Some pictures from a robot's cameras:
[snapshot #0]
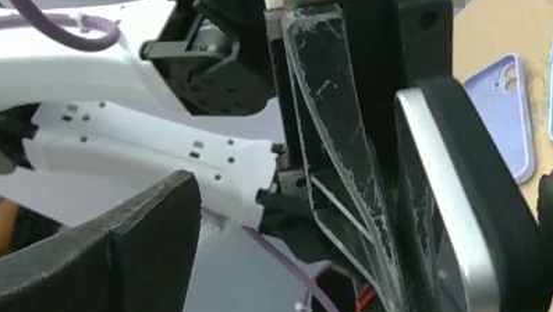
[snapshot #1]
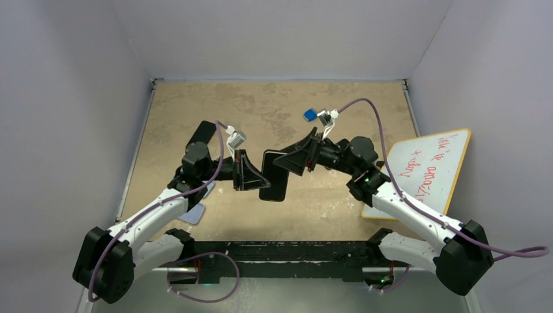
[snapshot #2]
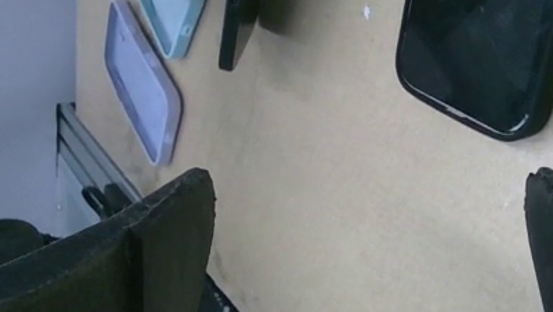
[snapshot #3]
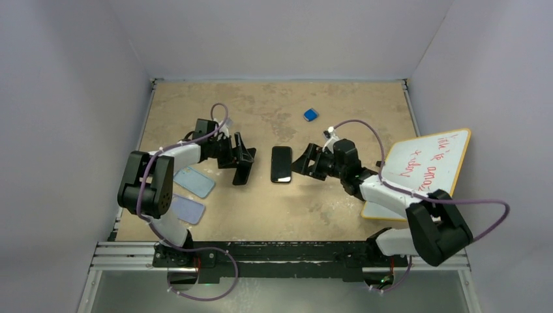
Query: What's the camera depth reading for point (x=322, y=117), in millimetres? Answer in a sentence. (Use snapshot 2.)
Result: The range from the camera to point (x=322, y=117) is 325mm.
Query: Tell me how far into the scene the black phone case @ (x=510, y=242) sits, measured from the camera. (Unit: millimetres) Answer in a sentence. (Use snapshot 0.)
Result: From the lens, the black phone case @ (x=510, y=242) is about 116mm away.
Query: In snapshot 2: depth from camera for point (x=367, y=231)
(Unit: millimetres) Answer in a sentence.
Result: By my estimate, point (x=367, y=231) is 305mm from the camera.
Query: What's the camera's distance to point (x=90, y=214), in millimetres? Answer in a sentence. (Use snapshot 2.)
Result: Looking through the camera, point (x=90, y=214) is about 676mm away.
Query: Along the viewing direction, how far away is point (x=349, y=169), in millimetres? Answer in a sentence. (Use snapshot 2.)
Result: Relative to the camera, point (x=349, y=169) sits at a depth of 309mm.
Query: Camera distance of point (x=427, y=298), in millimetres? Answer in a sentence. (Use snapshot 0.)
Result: The distance from the camera to point (x=427, y=298) is 196mm.
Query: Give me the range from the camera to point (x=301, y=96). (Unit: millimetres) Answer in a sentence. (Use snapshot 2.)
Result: The camera sees point (x=301, y=96) at a depth of 340mm.
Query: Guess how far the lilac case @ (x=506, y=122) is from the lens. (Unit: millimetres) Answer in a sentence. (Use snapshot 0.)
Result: The depth of the lilac case @ (x=506, y=122) is 537mm.
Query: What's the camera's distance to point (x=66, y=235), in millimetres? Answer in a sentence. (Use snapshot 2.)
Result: Seen from the camera, point (x=66, y=235) lies at a depth of 819mm.
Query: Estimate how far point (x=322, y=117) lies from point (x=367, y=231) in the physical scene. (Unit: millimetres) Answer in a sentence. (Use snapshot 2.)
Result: Measured in 3D, the distance from point (x=367, y=231) to point (x=322, y=117) is 65mm.
